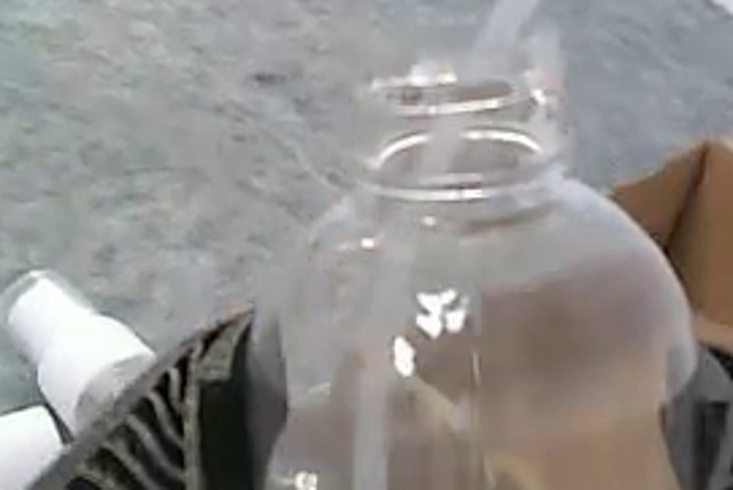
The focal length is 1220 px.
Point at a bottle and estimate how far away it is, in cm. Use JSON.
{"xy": [471, 358], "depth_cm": 11.4}
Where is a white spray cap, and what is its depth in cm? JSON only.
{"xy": [63, 337], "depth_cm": 27.3}
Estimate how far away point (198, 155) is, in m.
0.365
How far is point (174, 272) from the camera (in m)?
0.321
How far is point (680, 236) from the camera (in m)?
0.368
